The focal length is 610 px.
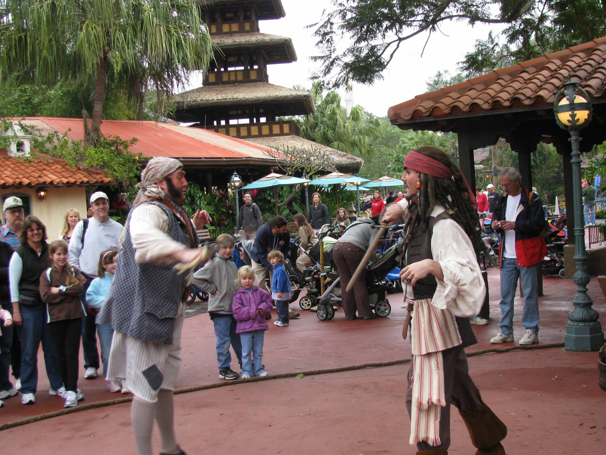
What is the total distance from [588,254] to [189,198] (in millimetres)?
13589

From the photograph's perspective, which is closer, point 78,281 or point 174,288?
point 174,288

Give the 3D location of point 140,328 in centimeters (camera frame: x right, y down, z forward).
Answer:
(-89, 55, 332)

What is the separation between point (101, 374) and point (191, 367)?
0.96 m

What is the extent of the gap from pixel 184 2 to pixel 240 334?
15280mm

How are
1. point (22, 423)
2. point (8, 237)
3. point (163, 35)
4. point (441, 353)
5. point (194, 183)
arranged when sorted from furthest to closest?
point (194, 183)
point (163, 35)
point (8, 237)
point (22, 423)
point (441, 353)

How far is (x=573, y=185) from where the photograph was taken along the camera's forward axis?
629 cm

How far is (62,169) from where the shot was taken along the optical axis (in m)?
16.7

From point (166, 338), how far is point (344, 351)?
155 inches

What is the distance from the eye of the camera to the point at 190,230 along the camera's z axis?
3.69 metres

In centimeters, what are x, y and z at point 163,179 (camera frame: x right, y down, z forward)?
(-81, -28, 353)

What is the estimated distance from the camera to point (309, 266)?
37.2 feet

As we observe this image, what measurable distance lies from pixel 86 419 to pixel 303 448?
2.01m

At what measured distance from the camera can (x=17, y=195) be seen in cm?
1603

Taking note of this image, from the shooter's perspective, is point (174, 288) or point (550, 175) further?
point (550, 175)

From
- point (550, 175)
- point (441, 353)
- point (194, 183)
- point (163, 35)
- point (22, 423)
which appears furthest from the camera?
point (550, 175)

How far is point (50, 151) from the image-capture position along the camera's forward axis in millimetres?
17672

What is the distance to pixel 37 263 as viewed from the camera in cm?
568

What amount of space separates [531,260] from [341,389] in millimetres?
2581

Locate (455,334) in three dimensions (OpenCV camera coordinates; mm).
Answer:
(804, 561, 3201)

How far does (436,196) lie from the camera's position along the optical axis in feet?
10.6

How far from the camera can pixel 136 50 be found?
1783cm

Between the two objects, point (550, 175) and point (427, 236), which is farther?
point (550, 175)
